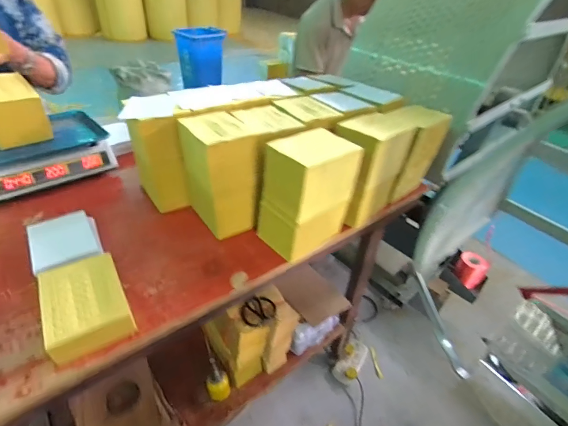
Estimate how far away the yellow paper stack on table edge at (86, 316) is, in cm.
54.3
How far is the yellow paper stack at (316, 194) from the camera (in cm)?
69.8
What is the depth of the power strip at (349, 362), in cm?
145.1
